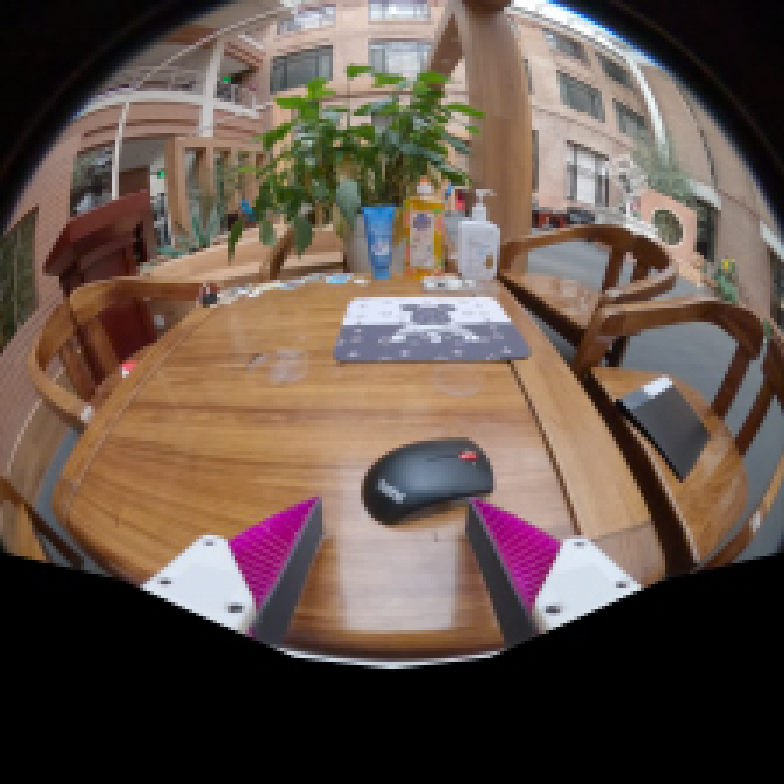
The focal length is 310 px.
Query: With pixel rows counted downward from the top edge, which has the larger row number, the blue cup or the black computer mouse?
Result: The black computer mouse
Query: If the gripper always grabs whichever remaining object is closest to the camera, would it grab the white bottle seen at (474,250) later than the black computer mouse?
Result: Yes
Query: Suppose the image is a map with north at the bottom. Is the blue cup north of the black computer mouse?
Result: No
